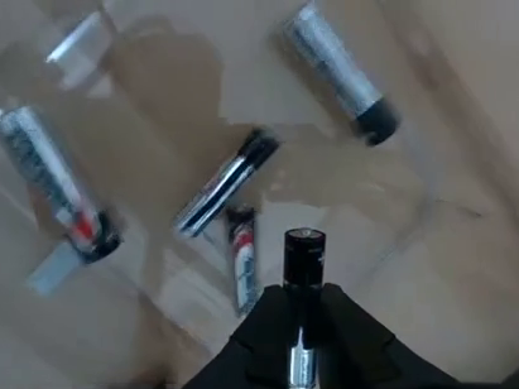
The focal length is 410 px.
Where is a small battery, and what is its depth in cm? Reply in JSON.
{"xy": [260, 144], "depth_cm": 13.7}
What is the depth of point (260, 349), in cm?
7.0
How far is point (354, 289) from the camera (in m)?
0.17
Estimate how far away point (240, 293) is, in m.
0.15
